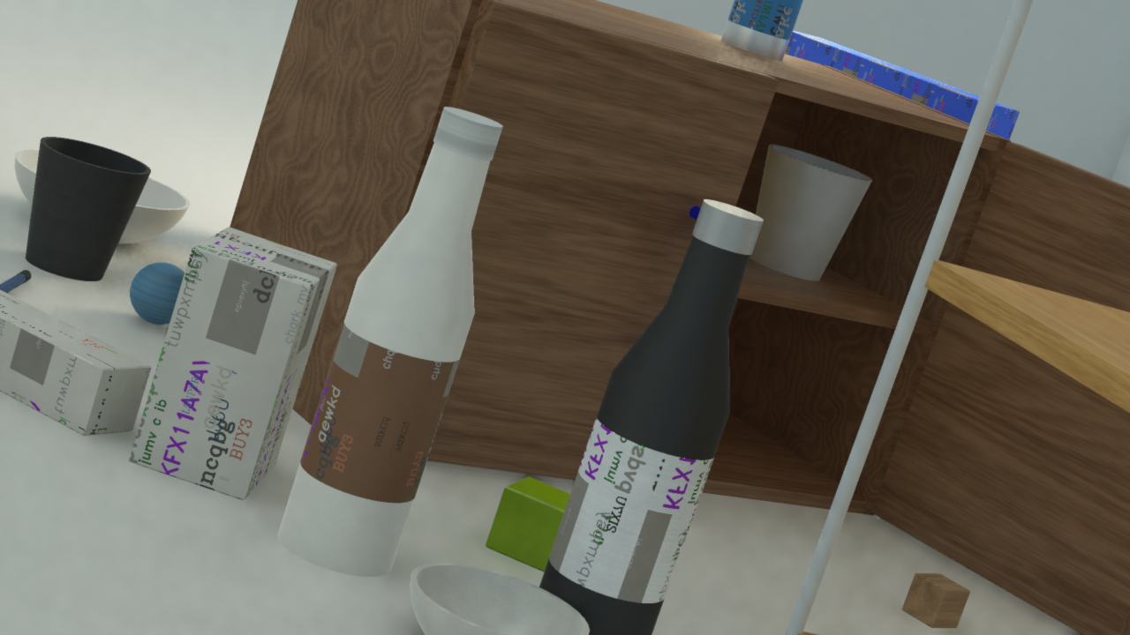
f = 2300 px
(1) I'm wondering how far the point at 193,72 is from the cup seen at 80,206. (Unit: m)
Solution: approximately 1.09 m
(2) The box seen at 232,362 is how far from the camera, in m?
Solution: approximately 1.18 m
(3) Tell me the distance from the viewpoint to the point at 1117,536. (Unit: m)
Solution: approximately 1.45 m
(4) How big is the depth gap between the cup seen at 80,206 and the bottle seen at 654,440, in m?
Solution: approximately 0.41 m
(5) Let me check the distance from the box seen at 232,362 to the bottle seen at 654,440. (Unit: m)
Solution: approximately 0.23 m
